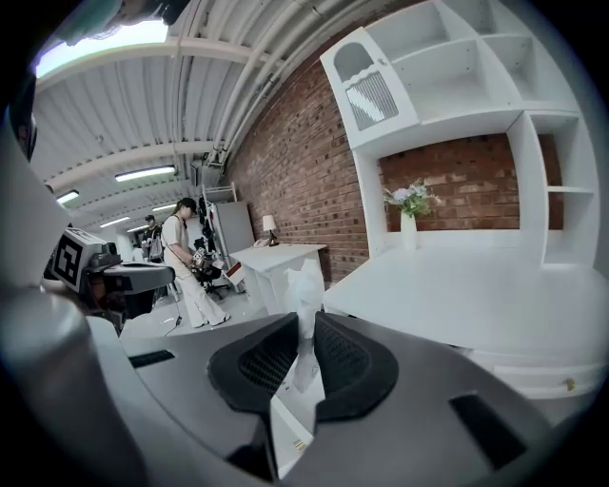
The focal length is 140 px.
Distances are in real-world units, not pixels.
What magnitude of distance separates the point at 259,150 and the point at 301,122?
86.9 centimetres

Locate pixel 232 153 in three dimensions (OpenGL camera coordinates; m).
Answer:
(-1.490, 1.787, -2.410)

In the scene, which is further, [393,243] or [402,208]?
[393,243]

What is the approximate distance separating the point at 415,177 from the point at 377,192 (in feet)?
0.795

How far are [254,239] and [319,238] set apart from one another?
1523mm

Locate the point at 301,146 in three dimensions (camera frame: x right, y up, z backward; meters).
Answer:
(-0.059, 0.876, -1.166)

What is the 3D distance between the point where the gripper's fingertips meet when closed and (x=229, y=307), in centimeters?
217.8

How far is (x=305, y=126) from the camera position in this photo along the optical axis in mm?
1062

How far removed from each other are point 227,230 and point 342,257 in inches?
70.00

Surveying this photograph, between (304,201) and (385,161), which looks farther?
(304,201)

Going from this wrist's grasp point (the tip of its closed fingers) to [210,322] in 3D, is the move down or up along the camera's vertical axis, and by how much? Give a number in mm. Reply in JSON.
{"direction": "down", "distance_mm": 890}

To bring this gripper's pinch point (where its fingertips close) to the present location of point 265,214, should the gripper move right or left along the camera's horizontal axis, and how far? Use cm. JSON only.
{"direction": "left", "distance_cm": 59.7}

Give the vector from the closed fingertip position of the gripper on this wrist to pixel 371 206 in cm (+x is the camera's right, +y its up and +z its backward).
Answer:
(31.0, 22.6, -53.4)

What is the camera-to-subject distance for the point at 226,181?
304.9 centimetres

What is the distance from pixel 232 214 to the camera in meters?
2.098

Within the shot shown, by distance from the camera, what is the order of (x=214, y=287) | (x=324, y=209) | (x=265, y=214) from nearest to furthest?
(x=324, y=209) < (x=265, y=214) < (x=214, y=287)

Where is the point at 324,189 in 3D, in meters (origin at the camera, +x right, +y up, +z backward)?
(0.133, 0.436, -1.126)

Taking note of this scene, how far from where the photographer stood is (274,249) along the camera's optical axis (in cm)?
150.1

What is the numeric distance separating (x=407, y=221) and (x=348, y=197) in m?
0.478

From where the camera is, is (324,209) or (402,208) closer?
(402,208)

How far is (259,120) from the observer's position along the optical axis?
153.8 centimetres

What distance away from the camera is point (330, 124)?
2.934 feet

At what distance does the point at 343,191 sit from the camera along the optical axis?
3.292 ft

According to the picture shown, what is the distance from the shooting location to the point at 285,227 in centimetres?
166.7

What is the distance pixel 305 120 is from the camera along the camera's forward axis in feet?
3.404

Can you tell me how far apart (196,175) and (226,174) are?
0.764 m

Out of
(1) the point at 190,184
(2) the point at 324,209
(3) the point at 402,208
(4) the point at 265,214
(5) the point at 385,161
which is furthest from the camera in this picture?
(1) the point at 190,184
